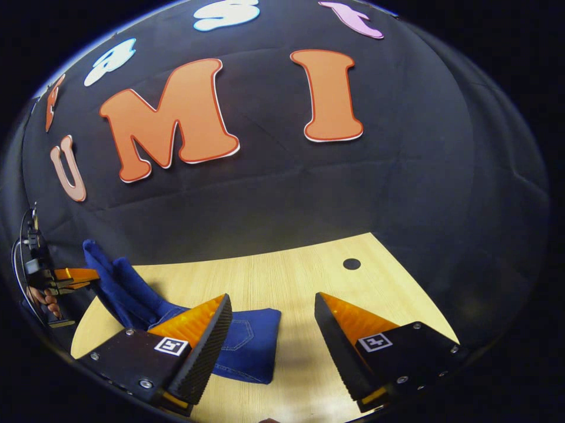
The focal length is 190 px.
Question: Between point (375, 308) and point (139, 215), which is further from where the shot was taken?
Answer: Probably point (139, 215).

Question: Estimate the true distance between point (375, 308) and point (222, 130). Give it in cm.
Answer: Just about 59.6 centimetres.

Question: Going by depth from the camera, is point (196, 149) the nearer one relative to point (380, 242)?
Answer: Yes

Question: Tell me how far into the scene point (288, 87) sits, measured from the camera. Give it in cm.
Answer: It's 33.7 centimetres away.

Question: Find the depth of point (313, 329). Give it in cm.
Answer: 34.2 centimetres from the camera.

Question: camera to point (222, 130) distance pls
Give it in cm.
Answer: Estimated at 38.3 centimetres.

